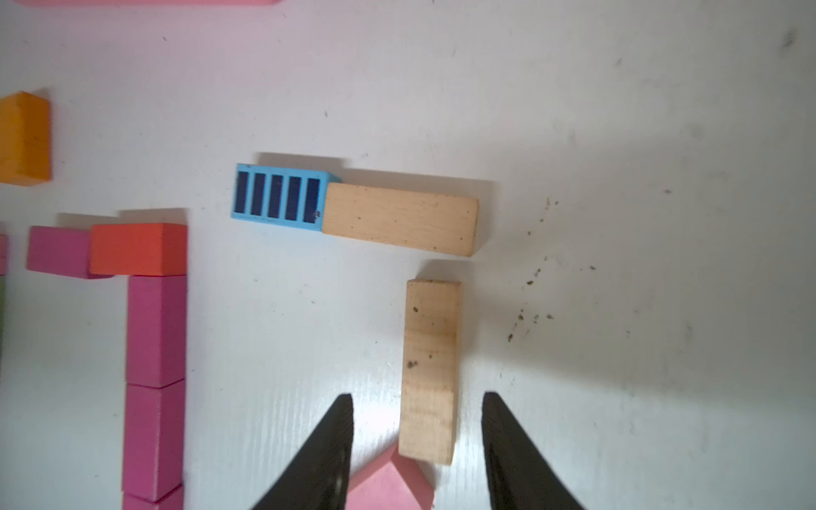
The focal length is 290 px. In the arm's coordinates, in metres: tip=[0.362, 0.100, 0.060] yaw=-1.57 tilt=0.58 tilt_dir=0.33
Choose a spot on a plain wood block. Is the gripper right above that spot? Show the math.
Plain wood block: pixel (431, 354)
Spot straight below the gripper: (430, 378)
Error right in the picture ≈ 0.001 m
Error up in the picture ≈ 0.010 m
Picture right, in the arm's axes = (cos(yaw), sin(yaw)) = (cos(-1.57), sin(-1.57)) = (0.001, -1.000)
Picture up, in the arm's axes = (-sin(yaw), cos(yaw)) = (1.000, 0.001)
Move = error right · picture right + error up · picture up = 0.001 · (0.001, -1.000) + 0.010 · (1.000, 0.001) = (0.010, -0.001) m
Target = tip + move = (0.362, 0.100) + (0.010, -0.001) = (0.372, 0.099) m
Distance to move = √(0.010² + (-0.001)²) = 0.010 m
Lined up (within 0.02 m)? 0.010 < 0.02, so yes
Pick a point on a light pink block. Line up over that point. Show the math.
Light pink block: pixel (391, 483)
Spot straight below the gripper: (430, 378)
Error right in the picture ≈ -0.020 m
Error up in the picture ≈ -0.050 m
Picture right, in the arm's axes = (cos(yaw), sin(yaw)) = (cos(-1.57), sin(-1.57)) = (0.001, -1.000)
Picture up, in the arm's axes = (-sin(yaw), cos(yaw)) = (1.000, 0.001)
Move = error right · picture right + error up · picture up = -0.020 · (0.001, -1.000) + (-0.050) · (1.000, 0.001) = (-0.050, 0.020) m
Target = tip + move = (0.362, 0.100) + (-0.050, 0.020) = (0.312, 0.120) m
Distance to move = √((-0.050)² + 0.020²) = 0.054 m
Lined up to begin with (within 0.02 m)? 0.054 ≥ 0.02, so no
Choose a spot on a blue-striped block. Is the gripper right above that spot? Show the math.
Blue-striped block: pixel (278, 196)
Spot straight below the gripper: (430, 378)
Error right in the picture ≈ -0.078 m
Error up in the picture ≈ 0.080 m
Picture right, in the arm's axes = (cos(yaw), sin(yaw)) = (cos(-1.57), sin(-1.57)) = (0.001, -1.000)
Picture up, in the arm's axes = (-sin(yaw), cos(yaw)) = (1.000, 0.001)
Move = error right · picture right + error up · picture up = -0.078 · (0.001, -1.000) + 0.080 · (1.000, 0.001) = (0.080, 0.078) m
Target = tip + move = (0.362, 0.100) + (0.080, 0.078) = (0.442, 0.178) m
Distance to move = √(0.080² + 0.078²) = 0.112 m
Lined up (within 0.02 m)? 0.112 ≥ 0.02, so no
